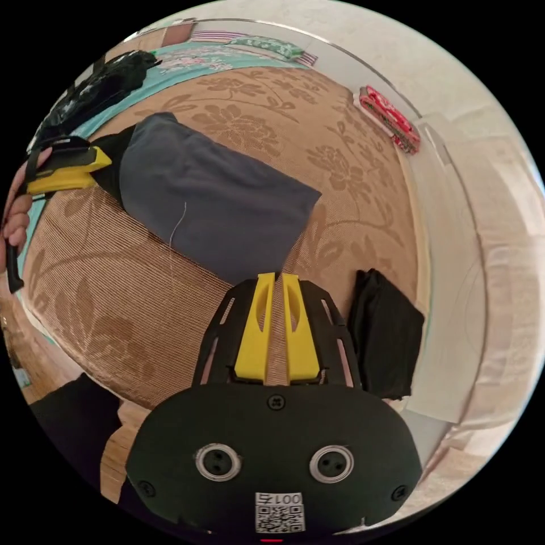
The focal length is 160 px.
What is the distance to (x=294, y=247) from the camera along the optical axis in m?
0.232

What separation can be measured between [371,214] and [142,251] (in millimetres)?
450

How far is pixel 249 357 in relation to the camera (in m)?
0.064

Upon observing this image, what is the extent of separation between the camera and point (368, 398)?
0.042m

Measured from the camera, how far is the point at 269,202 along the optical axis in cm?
22.4

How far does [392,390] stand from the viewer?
0.813 ft

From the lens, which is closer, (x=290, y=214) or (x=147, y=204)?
(x=147, y=204)

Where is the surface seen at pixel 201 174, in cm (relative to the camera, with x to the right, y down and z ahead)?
(-10.5, -14.9, 18.8)

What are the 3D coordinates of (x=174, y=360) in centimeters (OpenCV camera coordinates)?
(-11.9, 9.9, 15.2)

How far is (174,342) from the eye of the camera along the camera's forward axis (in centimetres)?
15.6

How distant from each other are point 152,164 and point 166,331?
240 mm

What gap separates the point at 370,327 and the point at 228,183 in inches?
12.74

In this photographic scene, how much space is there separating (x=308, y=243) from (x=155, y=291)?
22.2 cm

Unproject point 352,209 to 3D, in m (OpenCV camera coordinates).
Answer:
(0.168, -0.144, 0.299)

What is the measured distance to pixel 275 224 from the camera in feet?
0.733

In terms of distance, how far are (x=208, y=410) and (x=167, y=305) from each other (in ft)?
0.524

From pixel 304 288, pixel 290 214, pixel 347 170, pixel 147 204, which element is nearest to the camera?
pixel 304 288

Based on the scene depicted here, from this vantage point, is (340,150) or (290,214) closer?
(290,214)

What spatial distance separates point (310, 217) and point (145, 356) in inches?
12.26

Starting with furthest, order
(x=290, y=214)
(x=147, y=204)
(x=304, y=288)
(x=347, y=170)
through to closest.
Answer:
1. (x=347, y=170)
2. (x=290, y=214)
3. (x=147, y=204)
4. (x=304, y=288)

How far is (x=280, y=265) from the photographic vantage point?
0.718 feet

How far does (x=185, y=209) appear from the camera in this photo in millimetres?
179
